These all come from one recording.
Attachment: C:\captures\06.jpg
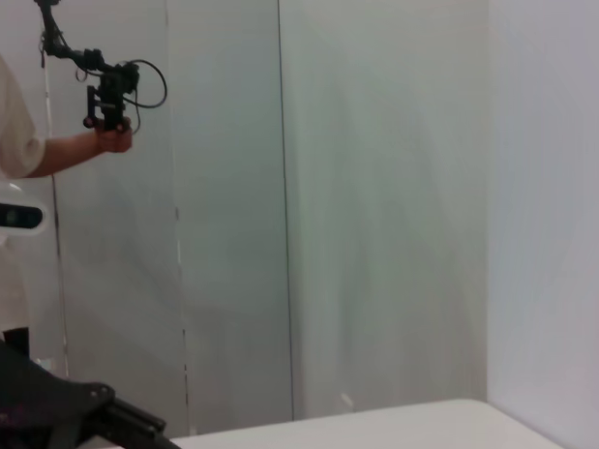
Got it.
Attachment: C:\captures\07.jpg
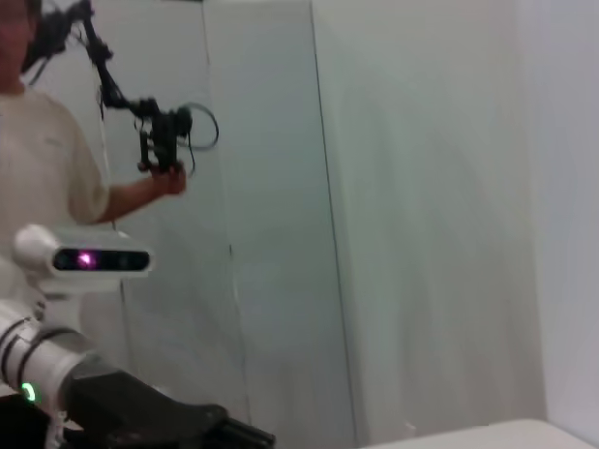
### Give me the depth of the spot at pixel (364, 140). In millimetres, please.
1410 mm

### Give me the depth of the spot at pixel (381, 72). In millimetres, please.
1270 mm

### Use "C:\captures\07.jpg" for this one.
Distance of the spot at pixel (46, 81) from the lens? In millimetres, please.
1478 mm

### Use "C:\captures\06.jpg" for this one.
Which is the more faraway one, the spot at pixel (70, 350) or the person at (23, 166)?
the spot at pixel (70, 350)

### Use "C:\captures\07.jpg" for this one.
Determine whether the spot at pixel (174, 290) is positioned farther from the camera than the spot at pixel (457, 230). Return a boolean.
true

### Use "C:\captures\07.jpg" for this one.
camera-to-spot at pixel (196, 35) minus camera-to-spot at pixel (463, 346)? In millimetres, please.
495 mm

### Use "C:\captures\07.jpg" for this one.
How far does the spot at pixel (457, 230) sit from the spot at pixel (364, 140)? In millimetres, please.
407 mm

